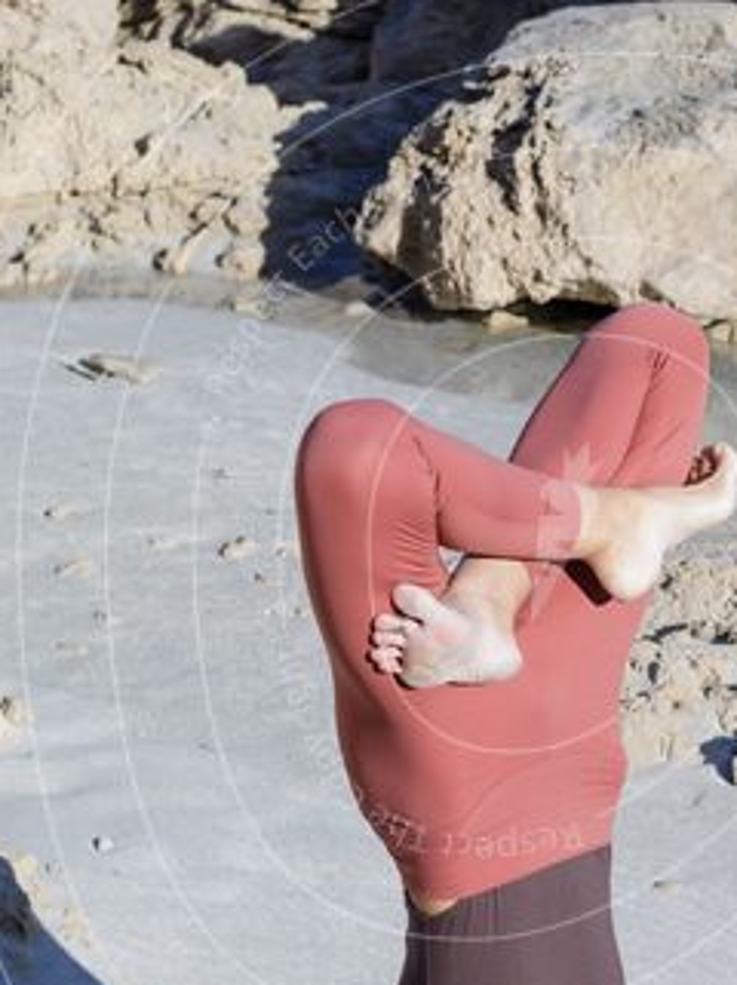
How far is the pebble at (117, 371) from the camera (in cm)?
793.0
